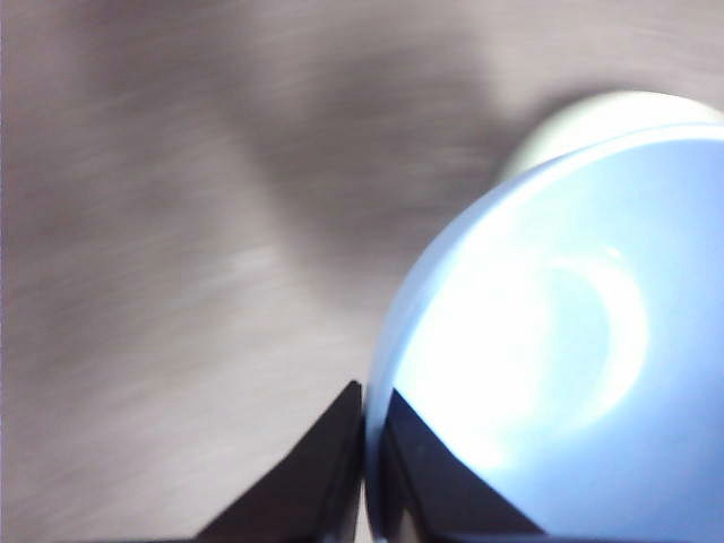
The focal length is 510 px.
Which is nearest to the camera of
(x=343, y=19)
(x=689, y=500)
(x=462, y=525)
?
(x=462, y=525)

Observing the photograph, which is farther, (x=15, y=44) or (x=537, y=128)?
(x=537, y=128)

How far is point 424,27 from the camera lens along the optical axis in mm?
280

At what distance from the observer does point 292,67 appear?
0.856 ft

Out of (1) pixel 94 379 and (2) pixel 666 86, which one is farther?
(2) pixel 666 86

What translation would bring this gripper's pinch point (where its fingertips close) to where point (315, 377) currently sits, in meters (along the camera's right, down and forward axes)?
(-0.029, 0.024, 0.140)

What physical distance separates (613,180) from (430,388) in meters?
0.08

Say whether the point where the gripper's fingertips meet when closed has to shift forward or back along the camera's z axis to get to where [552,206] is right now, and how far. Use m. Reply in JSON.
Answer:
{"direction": "forward", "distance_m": 0.029}

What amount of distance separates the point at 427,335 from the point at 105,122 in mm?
183

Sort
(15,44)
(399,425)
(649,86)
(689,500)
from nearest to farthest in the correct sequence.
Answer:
(399,425) → (689,500) → (15,44) → (649,86)

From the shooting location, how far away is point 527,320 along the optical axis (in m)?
0.18

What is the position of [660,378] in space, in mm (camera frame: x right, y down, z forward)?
(98, 36, 174)

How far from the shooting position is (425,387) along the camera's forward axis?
0.16 m

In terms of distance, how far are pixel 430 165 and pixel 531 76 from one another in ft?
0.27

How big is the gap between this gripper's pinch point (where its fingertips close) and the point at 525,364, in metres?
0.08

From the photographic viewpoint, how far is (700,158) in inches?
5.05

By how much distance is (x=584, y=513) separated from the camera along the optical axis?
0.534ft

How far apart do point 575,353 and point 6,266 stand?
24.0 cm

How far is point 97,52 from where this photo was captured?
23.7cm

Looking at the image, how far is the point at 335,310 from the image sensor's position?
266mm

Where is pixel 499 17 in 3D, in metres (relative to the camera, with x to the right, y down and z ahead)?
(0.073, -0.144, 0.291)

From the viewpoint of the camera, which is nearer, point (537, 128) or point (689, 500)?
point (689, 500)

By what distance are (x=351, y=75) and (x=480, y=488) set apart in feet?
0.78

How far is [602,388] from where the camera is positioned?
18.0 centimetres

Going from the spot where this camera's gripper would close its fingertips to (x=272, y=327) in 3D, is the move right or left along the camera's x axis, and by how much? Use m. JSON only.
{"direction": "left", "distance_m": 0.050}

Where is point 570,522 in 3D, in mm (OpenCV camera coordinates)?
(62, 78, 161)

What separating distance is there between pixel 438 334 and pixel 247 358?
12.5 cm
